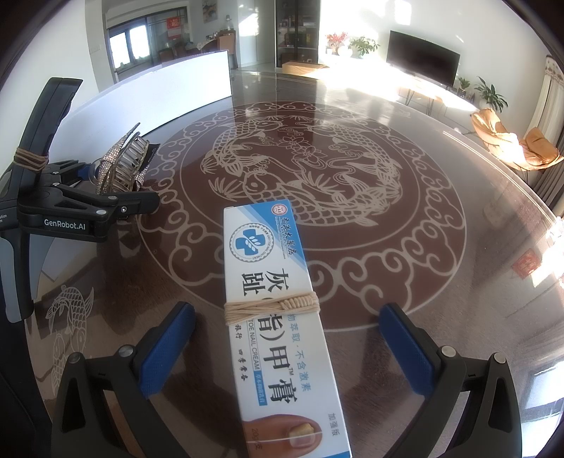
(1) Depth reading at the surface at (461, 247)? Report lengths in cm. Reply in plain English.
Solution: Somewhere near 14 cm.
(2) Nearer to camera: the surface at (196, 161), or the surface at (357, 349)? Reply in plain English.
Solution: The surface at (357, 349) is closer to the camera.
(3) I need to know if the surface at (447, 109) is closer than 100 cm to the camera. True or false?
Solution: False.
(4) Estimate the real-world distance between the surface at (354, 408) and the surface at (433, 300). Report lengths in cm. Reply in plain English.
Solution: Close to 8 cm.
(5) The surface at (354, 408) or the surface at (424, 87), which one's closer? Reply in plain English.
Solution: The surface at (354, 408) is nearer the lens.
